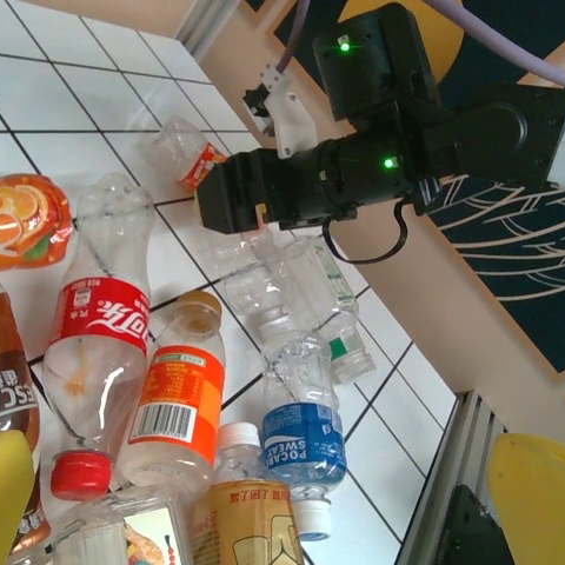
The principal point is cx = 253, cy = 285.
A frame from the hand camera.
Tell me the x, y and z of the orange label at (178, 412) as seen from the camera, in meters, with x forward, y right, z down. (0.279, -0.045, 0.076)
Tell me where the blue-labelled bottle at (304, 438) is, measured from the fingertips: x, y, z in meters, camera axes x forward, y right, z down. (0.245, 0.036, 0.078)
